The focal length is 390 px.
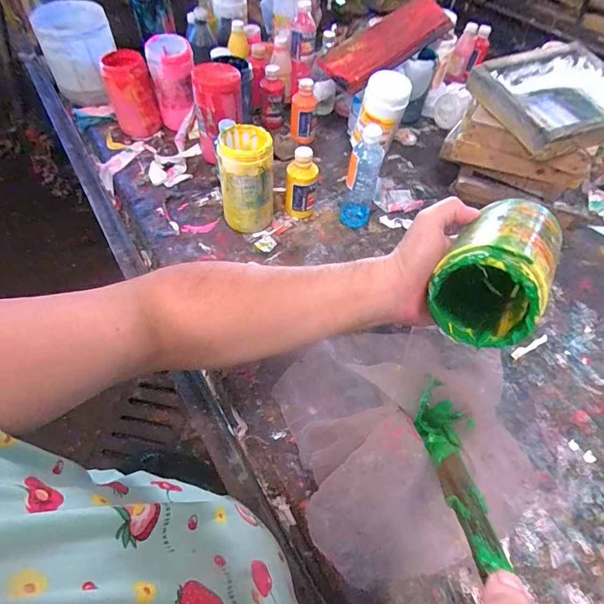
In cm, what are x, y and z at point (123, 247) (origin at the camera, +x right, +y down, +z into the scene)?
(-34.6, -10.4, 76.4)

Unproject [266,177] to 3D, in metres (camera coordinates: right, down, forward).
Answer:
(-0.062, -0.213, 0.694)

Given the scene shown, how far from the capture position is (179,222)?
0.81 metres

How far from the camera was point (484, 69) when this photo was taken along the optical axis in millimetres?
788

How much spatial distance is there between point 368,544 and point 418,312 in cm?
23.8

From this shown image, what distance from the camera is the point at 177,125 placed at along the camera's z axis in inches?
38.35

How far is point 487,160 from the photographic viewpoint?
848 millimetres

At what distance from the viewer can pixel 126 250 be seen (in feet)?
2.50

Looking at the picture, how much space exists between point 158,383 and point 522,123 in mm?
786

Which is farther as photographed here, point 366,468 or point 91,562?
point 366,468

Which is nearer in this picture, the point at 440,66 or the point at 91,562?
the point at 91,562

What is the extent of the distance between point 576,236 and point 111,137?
1.10m

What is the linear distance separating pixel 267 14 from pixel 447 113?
0.75 m

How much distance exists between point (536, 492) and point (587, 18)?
77.07 inches

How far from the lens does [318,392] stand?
1.679ft

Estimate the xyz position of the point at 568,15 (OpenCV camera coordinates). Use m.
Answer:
(1.075, -1.149, 1.679)

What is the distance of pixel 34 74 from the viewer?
1.22 meters

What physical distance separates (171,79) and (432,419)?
895mm

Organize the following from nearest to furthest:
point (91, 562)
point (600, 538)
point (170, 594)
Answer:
1. point (91, 562)
2. point (170, 594)
3. point (600, 538)

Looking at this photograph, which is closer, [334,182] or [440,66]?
[334,182]

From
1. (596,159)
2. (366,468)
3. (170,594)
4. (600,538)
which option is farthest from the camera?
(596,159)

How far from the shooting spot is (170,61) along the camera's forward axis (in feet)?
2.90

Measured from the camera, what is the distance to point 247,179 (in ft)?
2.24
